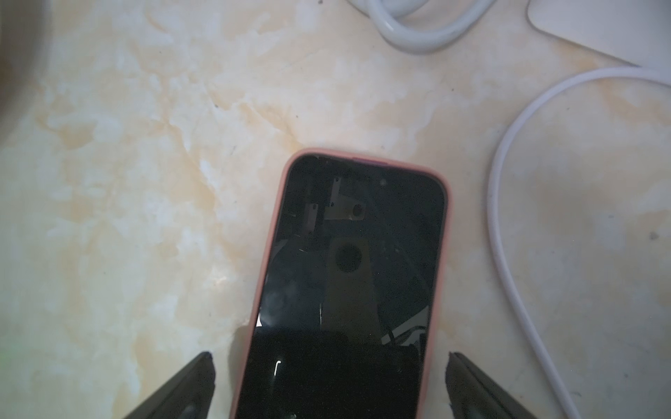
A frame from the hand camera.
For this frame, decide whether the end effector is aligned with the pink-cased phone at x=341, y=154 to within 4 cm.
Nope

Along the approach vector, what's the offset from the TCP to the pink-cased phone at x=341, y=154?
5 cm

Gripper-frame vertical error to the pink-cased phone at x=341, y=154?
Up: 6 cm

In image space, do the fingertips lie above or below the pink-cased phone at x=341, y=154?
Below

